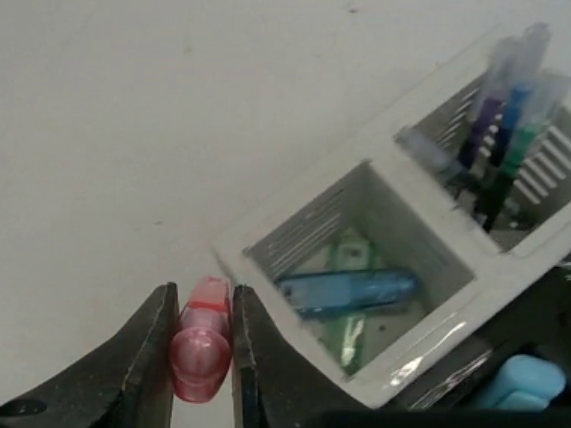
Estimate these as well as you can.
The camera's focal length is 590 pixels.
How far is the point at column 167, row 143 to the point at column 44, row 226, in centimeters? approx 11.2 centimeters
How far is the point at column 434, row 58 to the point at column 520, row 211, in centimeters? approx 14.6 centimeters
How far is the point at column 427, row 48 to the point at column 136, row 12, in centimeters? approx 23.6 centimeters
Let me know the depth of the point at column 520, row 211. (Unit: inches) Somewhere near 14.9 inches.
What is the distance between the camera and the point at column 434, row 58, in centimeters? That's 46.1 centimeters.
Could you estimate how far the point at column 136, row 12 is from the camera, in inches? Close to 19.2 inches.
